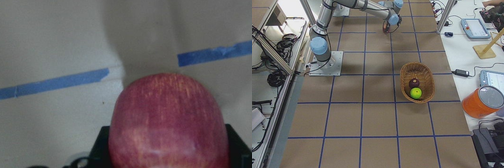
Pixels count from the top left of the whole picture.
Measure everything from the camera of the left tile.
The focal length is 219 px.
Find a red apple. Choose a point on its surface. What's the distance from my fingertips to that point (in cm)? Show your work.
Where the fingertips would meet: pixel (165, 133), depth: about 16.0 cm
Red apple: pixel (168, 125), depth: about 11.6 cm
Forward = object depth - fingertip depth = 11.6 - 16.0 = -4.4 cm
Right of the fingertips: about -0.1 cm
Down from the fingertips: about -2.0 cm
Distance = sqrt(forward^2 + right^2 + down^2) = sqrt((-4.4)^2 + (-0.1)^2 + (-2.0)^2) = 4.8 cm
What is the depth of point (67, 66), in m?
0.162
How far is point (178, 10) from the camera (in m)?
0.136
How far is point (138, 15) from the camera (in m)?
0.140
